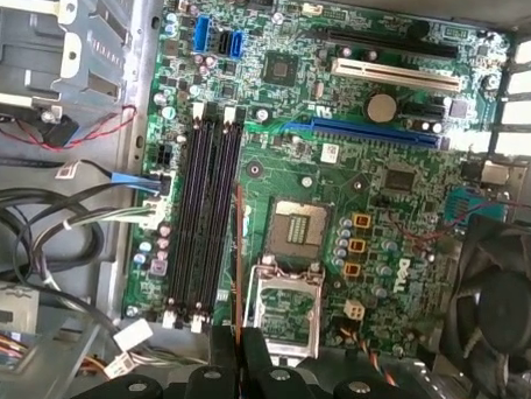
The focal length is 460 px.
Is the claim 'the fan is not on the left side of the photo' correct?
Yes
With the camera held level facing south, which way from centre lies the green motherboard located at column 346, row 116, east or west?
West
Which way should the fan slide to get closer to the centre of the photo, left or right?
Left
